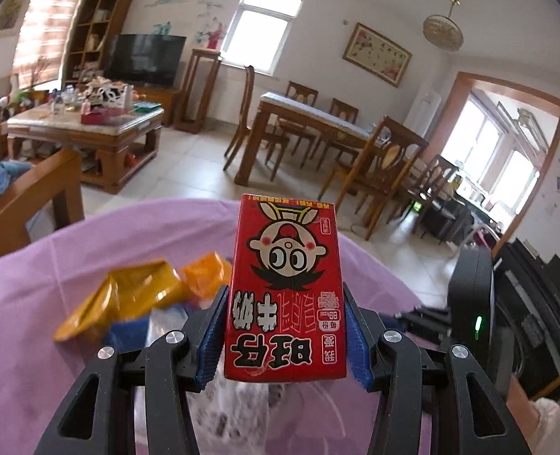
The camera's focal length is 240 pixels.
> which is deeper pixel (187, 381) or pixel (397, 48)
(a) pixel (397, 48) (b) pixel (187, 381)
(a) pixel (397, 48)
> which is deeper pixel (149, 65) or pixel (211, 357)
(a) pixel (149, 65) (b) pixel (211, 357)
(a) pixel (149, 65)
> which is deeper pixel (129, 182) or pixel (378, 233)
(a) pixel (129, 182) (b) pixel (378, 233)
(b) pixel (378, 233)
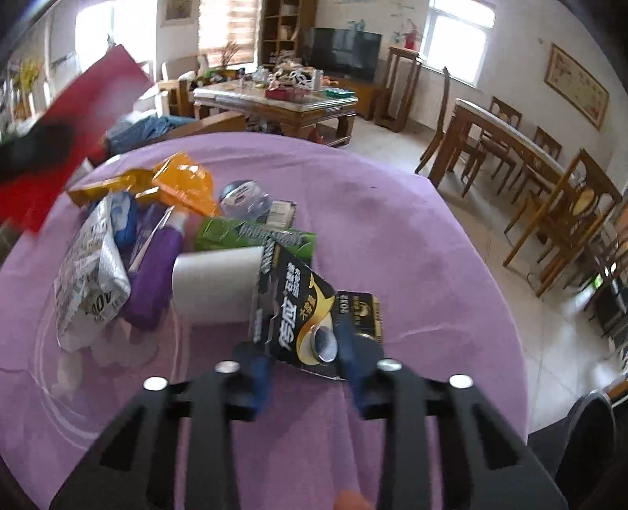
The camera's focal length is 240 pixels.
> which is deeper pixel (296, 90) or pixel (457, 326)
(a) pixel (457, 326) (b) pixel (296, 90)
(b) pixel (296, 90)
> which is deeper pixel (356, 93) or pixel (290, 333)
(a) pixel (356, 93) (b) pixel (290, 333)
(a) pixel (356, 93)
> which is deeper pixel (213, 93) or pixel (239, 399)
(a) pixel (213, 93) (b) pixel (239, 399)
(a) pixel (213, 93)
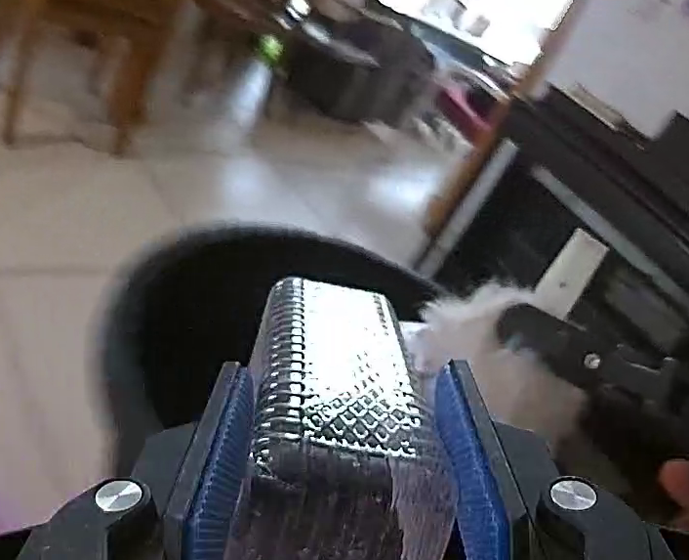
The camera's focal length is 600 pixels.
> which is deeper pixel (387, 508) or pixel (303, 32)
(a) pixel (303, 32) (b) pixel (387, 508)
(a) pixel (303, 32)
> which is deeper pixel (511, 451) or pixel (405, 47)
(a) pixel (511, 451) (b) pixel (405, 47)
(b) pixel (405, 47)
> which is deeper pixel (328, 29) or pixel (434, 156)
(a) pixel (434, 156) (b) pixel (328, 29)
(a) pixel (434, 156)
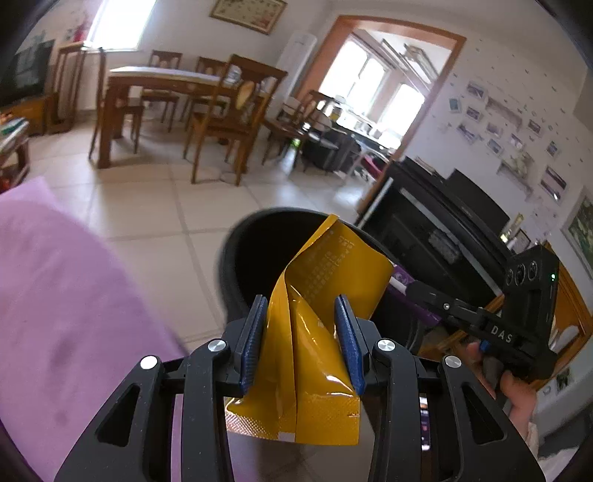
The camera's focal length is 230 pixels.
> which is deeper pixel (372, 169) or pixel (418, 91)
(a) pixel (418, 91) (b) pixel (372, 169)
(a) pixel (418, 91)
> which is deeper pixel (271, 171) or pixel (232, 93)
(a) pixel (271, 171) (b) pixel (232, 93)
(a) pixel (271, 171)
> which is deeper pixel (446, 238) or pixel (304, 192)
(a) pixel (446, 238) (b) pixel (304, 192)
(b) pixel (304, 192)
